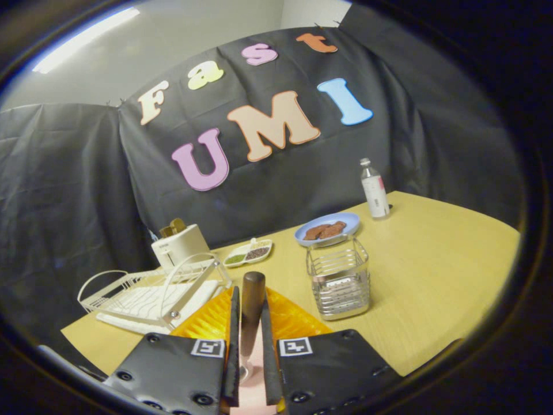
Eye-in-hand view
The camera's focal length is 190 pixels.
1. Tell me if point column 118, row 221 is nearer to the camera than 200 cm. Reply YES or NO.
YES
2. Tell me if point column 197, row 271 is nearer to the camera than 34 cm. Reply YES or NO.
NO
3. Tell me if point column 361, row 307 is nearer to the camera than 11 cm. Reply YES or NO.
NO
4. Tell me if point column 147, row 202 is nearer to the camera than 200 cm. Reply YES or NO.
YES
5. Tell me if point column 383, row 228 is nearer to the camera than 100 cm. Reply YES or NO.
YES
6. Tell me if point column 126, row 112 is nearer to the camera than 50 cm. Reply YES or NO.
NO
